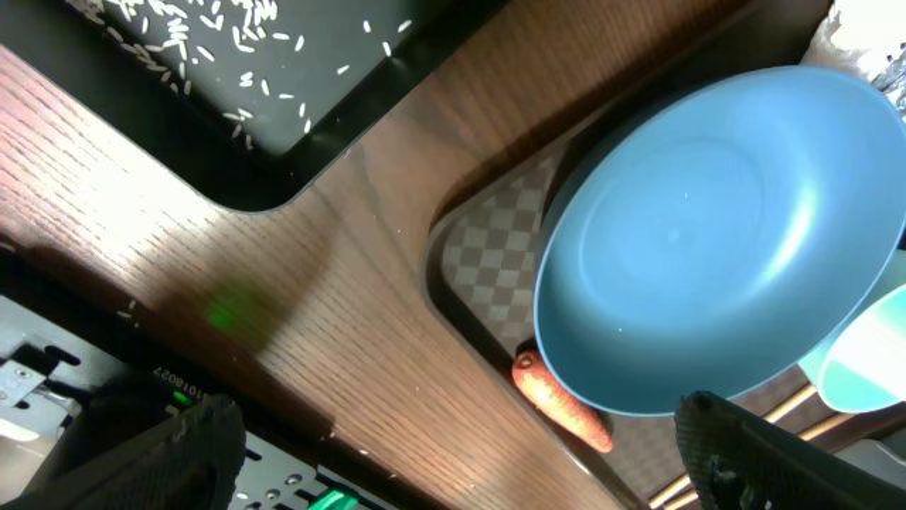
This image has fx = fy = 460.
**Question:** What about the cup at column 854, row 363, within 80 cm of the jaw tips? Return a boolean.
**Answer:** True

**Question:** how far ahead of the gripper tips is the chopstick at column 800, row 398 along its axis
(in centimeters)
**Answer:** About 21.8 cm.

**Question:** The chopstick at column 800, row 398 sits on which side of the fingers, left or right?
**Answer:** Right.

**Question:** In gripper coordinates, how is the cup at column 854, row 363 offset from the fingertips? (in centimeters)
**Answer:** Right: 25.9 cm, down: 12.0 cm and forward: 16.4 cm.

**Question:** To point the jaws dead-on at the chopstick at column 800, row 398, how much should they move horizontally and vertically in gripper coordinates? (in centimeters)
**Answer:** Right: 28.7 cm and down: 20.1 cm.

